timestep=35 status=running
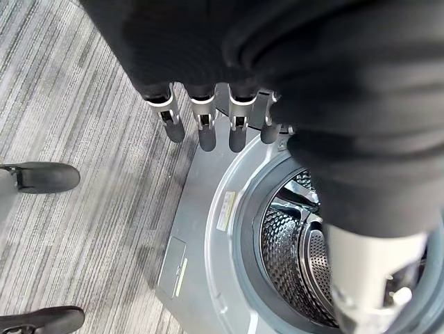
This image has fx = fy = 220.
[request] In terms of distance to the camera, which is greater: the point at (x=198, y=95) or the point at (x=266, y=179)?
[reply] point at (x=266, y=179)
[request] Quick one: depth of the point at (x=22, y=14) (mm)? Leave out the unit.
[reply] 418
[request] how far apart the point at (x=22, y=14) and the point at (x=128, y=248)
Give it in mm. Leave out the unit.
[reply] 550
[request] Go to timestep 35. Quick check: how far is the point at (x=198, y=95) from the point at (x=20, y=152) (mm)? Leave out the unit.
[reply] 501
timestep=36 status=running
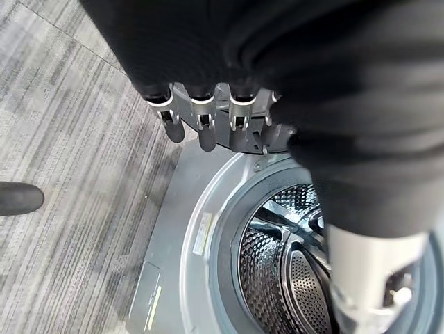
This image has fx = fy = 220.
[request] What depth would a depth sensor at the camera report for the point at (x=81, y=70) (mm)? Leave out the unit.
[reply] 502
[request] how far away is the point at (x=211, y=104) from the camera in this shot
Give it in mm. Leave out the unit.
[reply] 140
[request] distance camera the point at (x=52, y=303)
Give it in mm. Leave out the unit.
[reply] 462
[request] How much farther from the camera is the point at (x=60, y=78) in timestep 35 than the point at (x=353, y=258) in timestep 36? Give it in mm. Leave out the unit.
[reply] 392
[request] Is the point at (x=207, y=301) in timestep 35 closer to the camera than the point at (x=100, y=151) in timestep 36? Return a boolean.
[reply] true
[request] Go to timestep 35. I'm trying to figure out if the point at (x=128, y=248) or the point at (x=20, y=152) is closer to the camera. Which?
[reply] point at (x=20, y=152)
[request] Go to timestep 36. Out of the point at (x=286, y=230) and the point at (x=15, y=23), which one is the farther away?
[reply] point at (x=286, y=230)
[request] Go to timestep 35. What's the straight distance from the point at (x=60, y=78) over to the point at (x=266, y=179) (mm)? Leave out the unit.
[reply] 490
